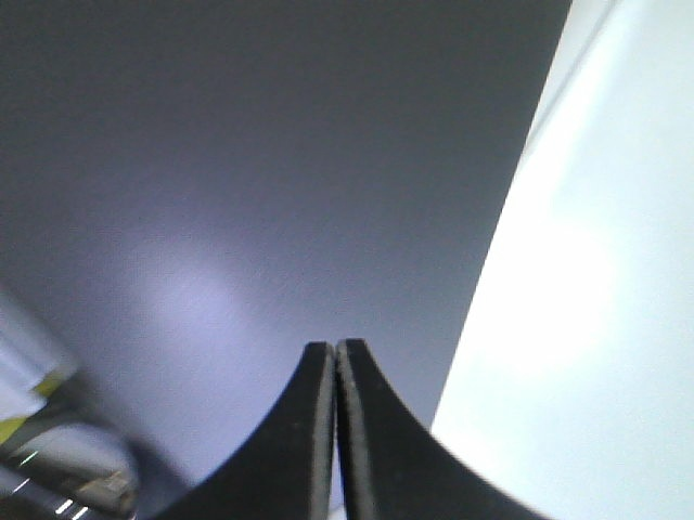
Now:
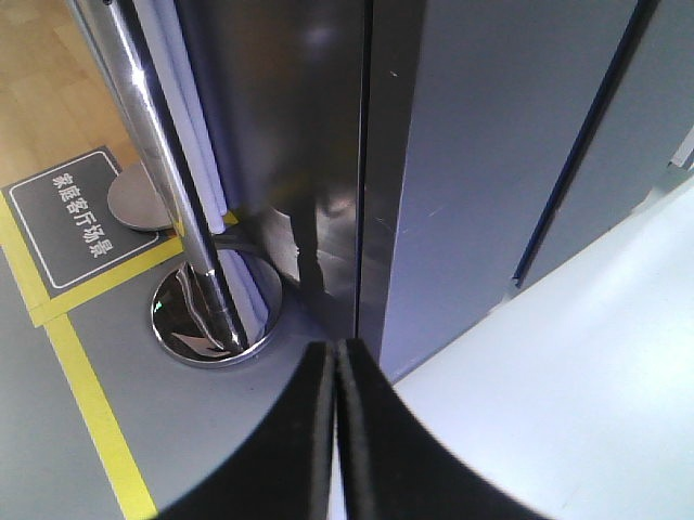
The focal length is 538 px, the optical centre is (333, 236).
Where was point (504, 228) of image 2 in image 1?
hidden
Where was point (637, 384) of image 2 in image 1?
[518, 429]
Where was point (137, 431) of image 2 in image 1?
out of view
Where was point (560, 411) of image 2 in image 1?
hidden
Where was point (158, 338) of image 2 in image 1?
out of view
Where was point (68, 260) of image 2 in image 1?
out of view
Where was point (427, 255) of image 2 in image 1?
hidden
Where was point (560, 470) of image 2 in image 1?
out of view
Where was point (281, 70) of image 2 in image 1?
out of view
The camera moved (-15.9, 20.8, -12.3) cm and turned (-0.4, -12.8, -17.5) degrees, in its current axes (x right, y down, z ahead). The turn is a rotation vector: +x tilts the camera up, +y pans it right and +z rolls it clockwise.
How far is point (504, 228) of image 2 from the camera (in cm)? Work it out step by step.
Match in image 1: hidden, so can't triangulate
Depth by eye ≈ 89.5 cm
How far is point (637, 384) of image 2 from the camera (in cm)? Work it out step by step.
Match in image 1: (518, 429)
Lens distortion: small
Without the rotation = (518, 429) rotated by (0.4, 12.8, 17.5) degrees = (587, 513)
Parallax in y = 513 - 384 = 129 px
Pixels from centre = 513 - 236 = 277 px
Depth = (focal length · move down - pixels from centre · move ahead) / parallax = (538 · 20.8 - 277 · (-12.3)) / 129 = (11190.4 - (-3407.1)) / 129 = 14597.5 / 129 = 113.2 cm
